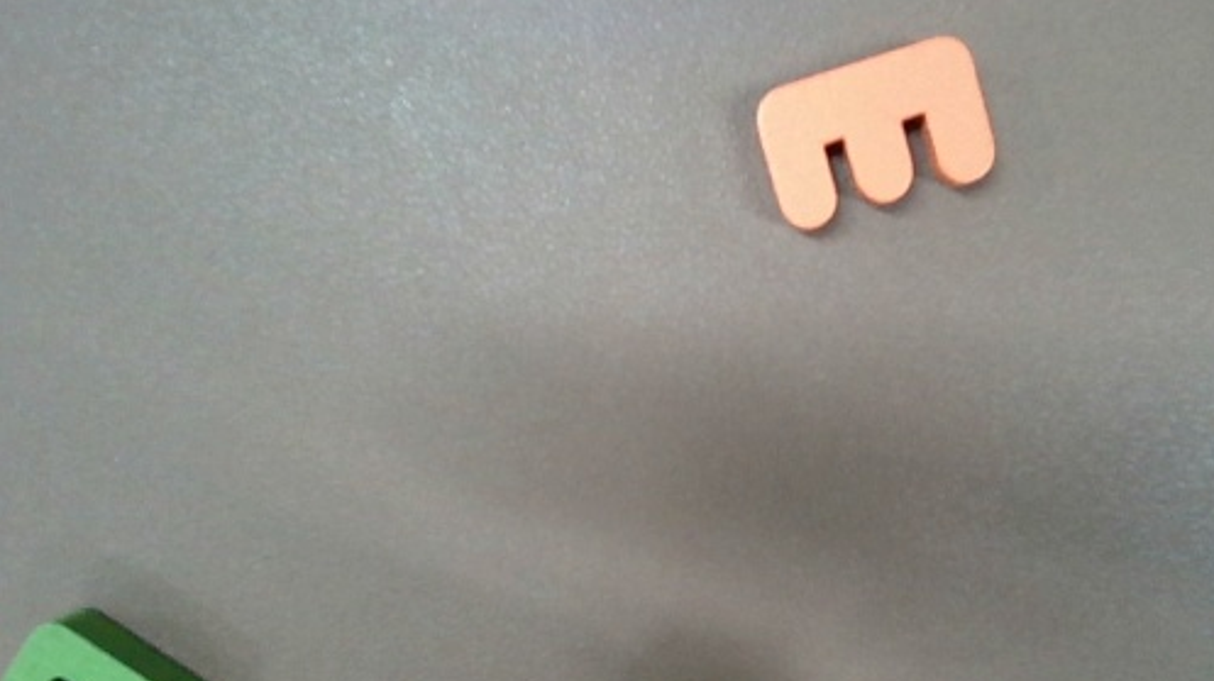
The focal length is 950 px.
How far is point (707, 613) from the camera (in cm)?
15.5
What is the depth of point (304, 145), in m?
0.143
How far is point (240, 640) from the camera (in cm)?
15.6
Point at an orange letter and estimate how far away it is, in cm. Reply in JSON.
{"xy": [856, 106], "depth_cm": 13.5}
